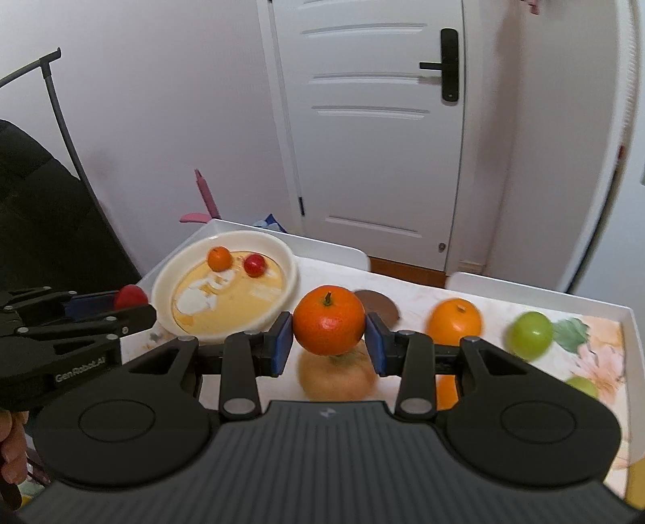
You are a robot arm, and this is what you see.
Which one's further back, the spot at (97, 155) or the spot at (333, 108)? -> spot at (333, 108)
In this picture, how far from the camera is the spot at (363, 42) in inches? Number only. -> 35.8
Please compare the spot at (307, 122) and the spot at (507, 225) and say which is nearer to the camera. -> spot at (507, 225)
